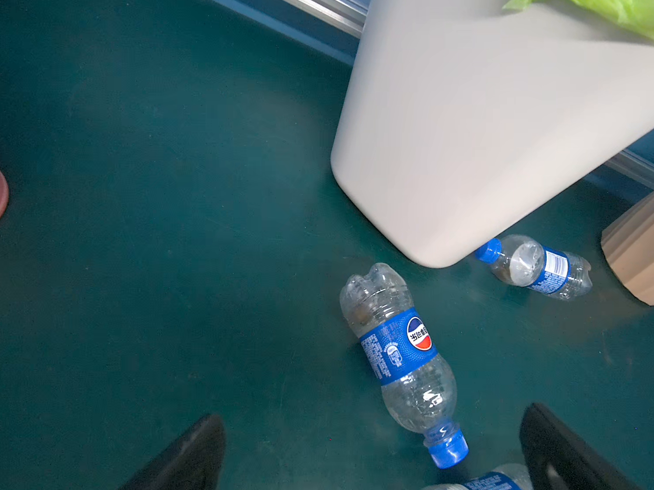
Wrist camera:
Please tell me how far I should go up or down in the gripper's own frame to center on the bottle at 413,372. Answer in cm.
The up/down offset of the bottle at 413,372 from the tool axis, in the tool frame, is 9.0cm down.
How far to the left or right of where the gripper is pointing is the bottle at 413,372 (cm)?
The arm's lateral step to align the jaws with the bottle at 413,372 is 3.7cm to the right.
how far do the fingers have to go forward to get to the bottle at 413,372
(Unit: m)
Along where the gripper points, the separation between its tips and the bottle at 413,372 is 0.104m.
